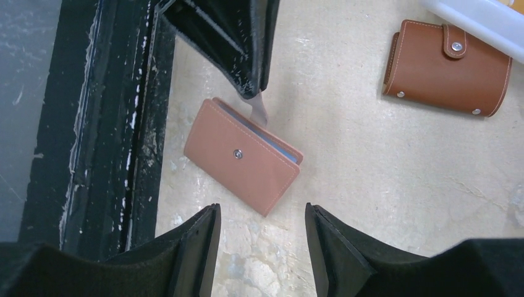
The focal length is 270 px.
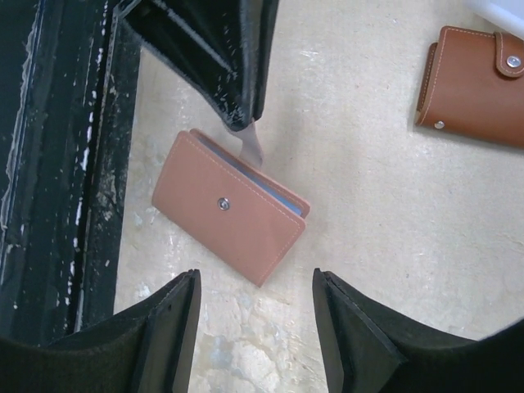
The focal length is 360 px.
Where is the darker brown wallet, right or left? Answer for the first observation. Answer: right
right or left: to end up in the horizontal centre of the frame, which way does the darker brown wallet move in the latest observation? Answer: left
